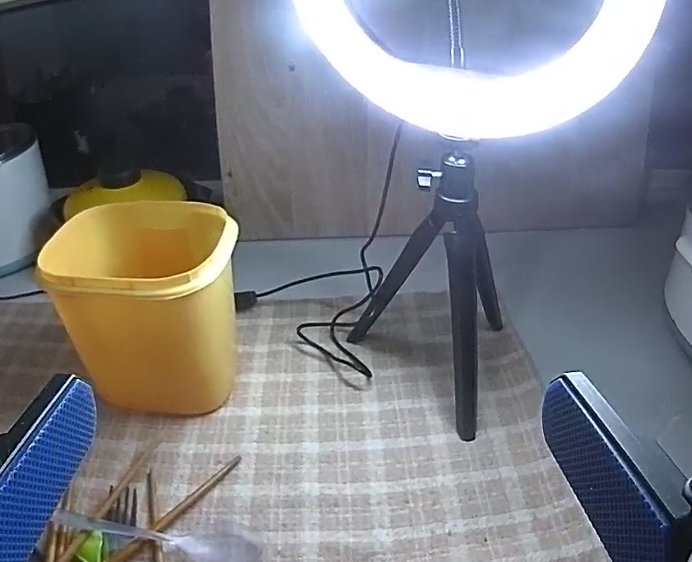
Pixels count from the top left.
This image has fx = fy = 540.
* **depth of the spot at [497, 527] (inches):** 12.8
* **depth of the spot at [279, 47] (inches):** 21.1
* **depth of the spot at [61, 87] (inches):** 24.8
